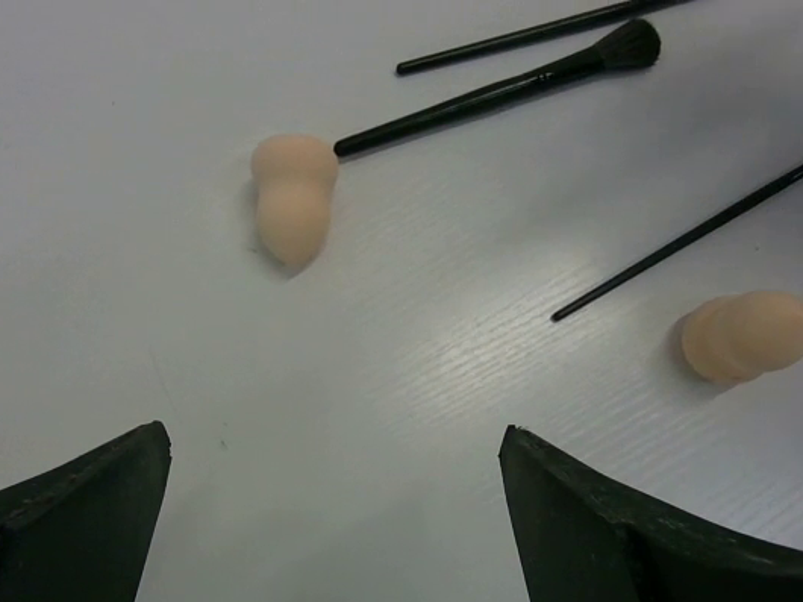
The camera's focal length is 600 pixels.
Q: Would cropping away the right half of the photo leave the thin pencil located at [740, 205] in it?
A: No
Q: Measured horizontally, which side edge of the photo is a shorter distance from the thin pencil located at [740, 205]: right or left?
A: Right
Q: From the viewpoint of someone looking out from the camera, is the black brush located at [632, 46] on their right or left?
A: Right
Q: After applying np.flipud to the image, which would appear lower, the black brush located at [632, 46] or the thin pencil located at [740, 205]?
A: The black brush
